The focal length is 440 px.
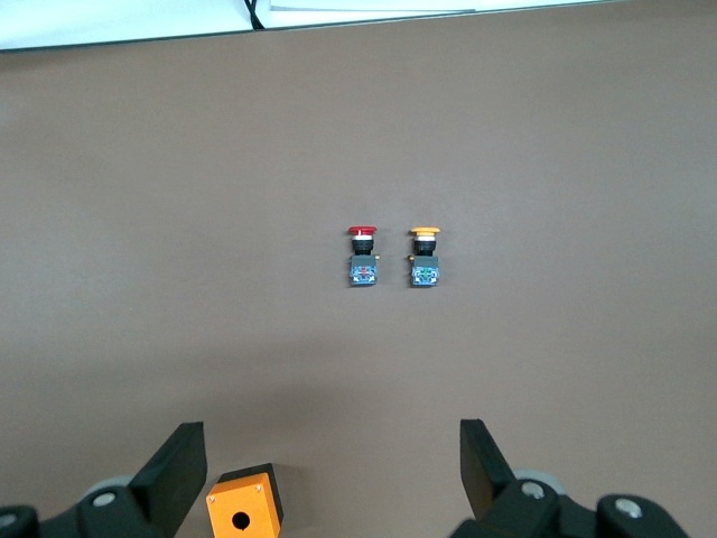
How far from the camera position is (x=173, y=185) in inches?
23.50

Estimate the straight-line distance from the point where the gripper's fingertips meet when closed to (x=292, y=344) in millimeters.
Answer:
439

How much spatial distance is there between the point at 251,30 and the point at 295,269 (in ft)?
1.118

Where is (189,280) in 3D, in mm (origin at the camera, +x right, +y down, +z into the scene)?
(-235, 14, 594)

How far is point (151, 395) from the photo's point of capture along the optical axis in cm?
59.0

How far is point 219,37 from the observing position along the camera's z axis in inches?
23.70

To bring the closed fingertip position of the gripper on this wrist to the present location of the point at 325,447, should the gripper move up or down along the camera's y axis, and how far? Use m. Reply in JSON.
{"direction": "down", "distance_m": 0.182}

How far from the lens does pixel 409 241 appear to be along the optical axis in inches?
23.54

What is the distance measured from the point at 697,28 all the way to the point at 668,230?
287 mm

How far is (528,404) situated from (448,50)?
1.650ft

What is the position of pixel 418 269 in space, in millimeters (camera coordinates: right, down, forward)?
(75, -2, 570)

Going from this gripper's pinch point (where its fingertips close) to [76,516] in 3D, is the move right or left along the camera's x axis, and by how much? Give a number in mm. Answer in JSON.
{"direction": "left", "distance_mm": 55}

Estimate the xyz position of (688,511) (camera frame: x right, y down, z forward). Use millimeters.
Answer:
(450, 332, 593)

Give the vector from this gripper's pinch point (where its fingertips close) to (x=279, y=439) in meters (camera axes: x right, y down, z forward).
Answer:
(-0.101, 0.171, 0.426)

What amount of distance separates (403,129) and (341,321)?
279 mm

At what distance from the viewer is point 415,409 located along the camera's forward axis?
23.34 inches

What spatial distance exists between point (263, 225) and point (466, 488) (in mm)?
503

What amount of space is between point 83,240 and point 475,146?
0.558 m

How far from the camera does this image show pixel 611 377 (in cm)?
59.6

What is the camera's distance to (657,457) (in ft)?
1.949

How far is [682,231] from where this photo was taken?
600 mm

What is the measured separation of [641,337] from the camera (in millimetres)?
597
